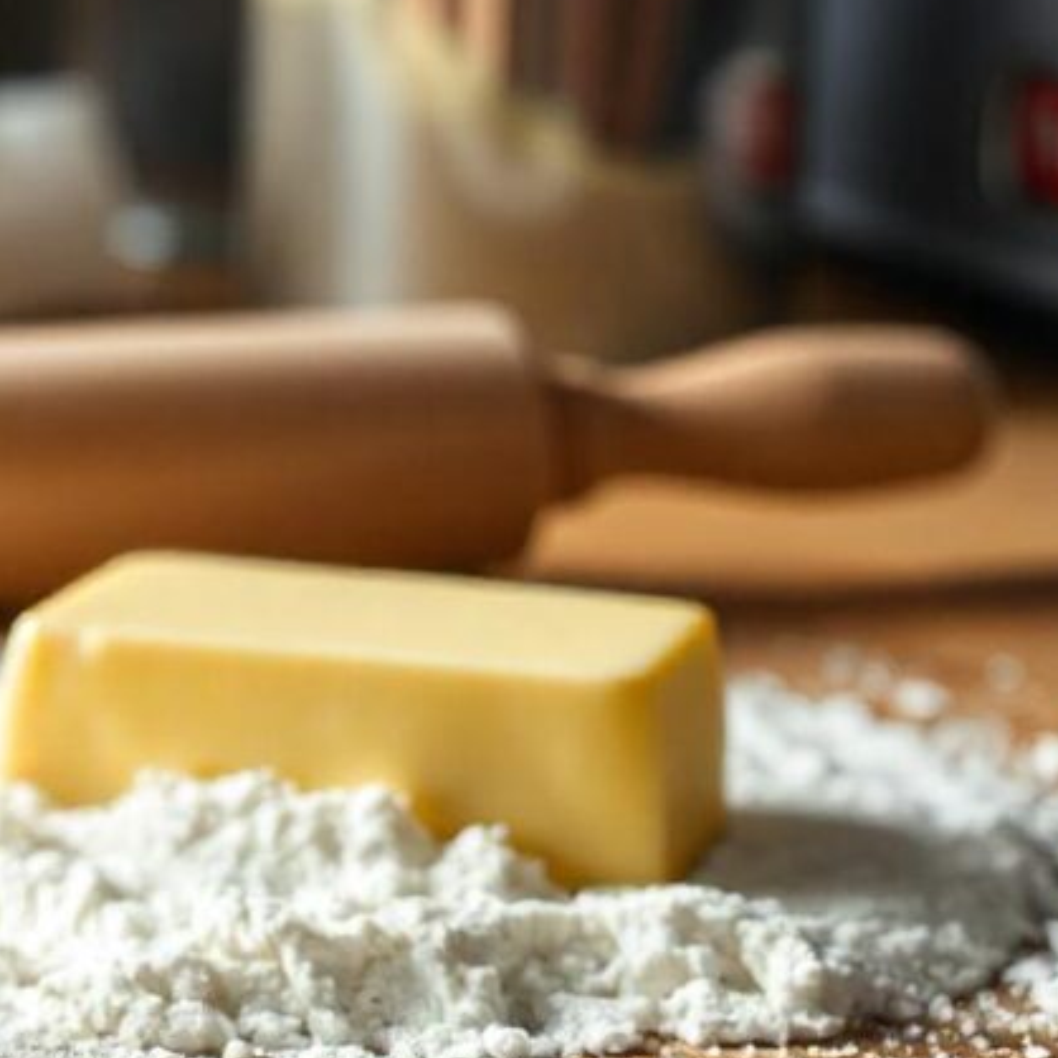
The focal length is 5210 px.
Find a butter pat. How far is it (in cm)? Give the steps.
Pixel: (388, 697)
Opposite edges: (8, 651), (720, 740)
Size in pixels = √((720 − 8)² + (740 − 651)²) = 718 px
Physical size ≈ 11.0 cm
Distance from the camera = focal length × physical size / size in pixels = 5210 × 11.0 / 718 = 79.8 cm
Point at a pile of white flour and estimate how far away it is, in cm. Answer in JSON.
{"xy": [436, 937], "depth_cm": 74.8}
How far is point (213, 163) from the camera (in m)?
1.214
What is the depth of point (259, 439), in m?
0.945
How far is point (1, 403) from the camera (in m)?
0.936
